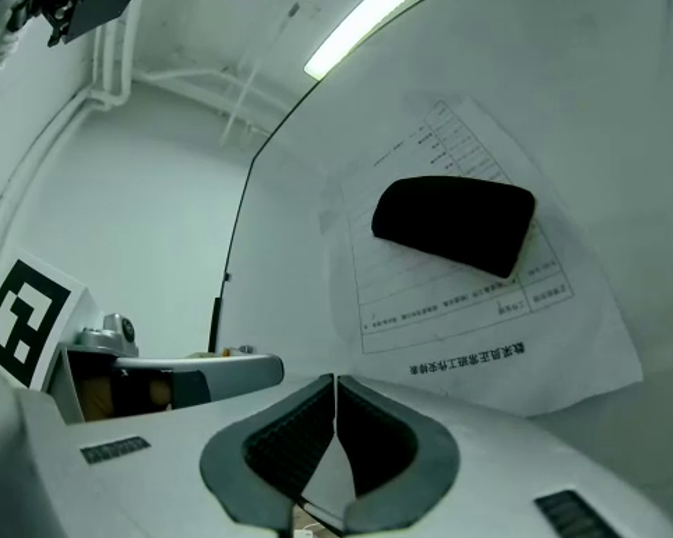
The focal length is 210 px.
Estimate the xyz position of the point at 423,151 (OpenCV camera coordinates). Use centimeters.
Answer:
(8.7, -11.6, 18.7)

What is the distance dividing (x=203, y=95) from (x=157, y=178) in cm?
98.8

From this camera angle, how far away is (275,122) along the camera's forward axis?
2.001 meters

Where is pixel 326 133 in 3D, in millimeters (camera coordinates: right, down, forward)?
(-19, -250, 353)

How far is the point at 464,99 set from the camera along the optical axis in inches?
6.37

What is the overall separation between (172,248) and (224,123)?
156.8 centimetres

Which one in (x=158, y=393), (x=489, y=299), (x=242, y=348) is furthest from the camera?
(x=242, y=348)

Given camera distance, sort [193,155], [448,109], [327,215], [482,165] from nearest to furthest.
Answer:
1. [482,165]
2. [448,109]
3. [327,215]
4. [193,155]

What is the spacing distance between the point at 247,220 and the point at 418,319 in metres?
0.555

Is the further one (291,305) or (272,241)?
(272,241)

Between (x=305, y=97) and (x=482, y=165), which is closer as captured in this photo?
(x=482, y=165)

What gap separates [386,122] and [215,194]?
6.698 ft

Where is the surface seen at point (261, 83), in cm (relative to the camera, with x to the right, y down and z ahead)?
(-79.1, -199.3, 177.2)

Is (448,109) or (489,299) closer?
(489,299)

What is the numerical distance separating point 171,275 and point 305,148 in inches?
64.68

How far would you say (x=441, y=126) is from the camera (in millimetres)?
177

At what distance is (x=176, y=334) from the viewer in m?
1.369

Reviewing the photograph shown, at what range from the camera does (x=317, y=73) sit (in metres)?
1.255

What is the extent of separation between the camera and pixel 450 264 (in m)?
0.146

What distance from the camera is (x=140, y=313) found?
4.005 feet

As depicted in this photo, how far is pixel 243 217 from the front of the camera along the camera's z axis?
24.60 inches

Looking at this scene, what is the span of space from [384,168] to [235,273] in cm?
48.1

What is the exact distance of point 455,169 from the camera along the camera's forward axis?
0.158m
